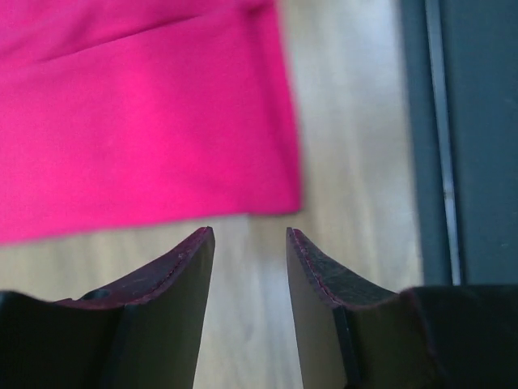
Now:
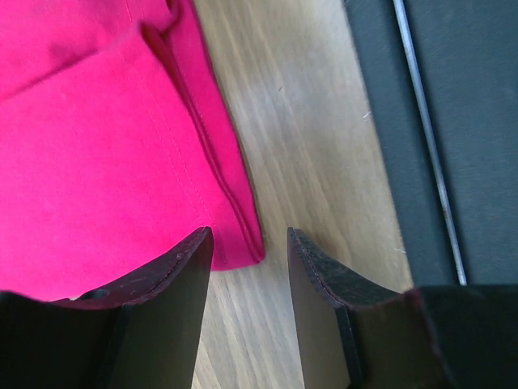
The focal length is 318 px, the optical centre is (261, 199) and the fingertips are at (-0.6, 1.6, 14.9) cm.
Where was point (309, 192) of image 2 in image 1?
[346, 159]
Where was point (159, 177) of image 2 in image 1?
[220, 131]
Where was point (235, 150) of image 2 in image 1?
[290, 117]
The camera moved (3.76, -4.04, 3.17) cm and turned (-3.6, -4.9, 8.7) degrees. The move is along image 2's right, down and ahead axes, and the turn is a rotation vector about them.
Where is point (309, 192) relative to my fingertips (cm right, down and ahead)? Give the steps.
In image 1: (346, 159)
Lens distortion: small
With the camera's turn undone = (346, 159) rotated by (3.6, 4.9, -8.7) degrees = (368, 122)
Shift in y = 122 - 192 = -70 px
Pixels from centre = 122 - 199 = -77 px
Depth = (focal length × move down - pixels from centre × move ahead) / shift = (318 × (-4.04) - (-77) × 3.17) / (-70) = (-1284.72 - (-244.09)) / (-70) = -1040.63 / (-70) = 14.9 cm
Right of the camera = (x - centre x) × depth / focal length = (309 - 261) × 14.9 / 318 = 2.2 cm
Down from the camera = (y - centre y) × depth / focal length = (192 - 199) × 14.9 / 318 = -0.3 cm
From the fingertips = (right, down, depth) - fingertips = (2.2, -0.3, 14.9) - (-0.6, 1.6, 14.9) = (2.8, -1.9, 0.0) cm
Would closing now pinch that exact spot? maybe
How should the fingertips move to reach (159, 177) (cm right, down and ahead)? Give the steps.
In image 1: (220, 131)
Lens distortion: small
With the camera's turn undone = (220, 131) rotated by (3.6, 4.9, -8.7) degrees = (236, 116)
Shift in x = 236 - 159 = 77 px
Pixels from centre = 236 - 261 = -25 px
Depth = (focal length × move right - pixels from centre × move ahead) / shift = (318 × 3.76 - (-25) × 3.17) / 77 = (1195.68 - (-79.25)) / 77 = 1274.93 / 77 = 16.6 cm
Right of the camera = (x - centre x) × depth / focal length = (159 - 261) × 16.6 / 318 = -5.3 cm
Down from the camera = (y - centre y) × depth / focal length = (177 - 199) × 16.6 / 318 = -1.1 cm
From the fingertips = (right, down, depth) - fingertips = (-5.3, -1.1, 16.6) - (-0.6, 1.6, 14.9) = (-4.7, -2.7, 1.7) cm
Would closing now pinch that exact spot? no
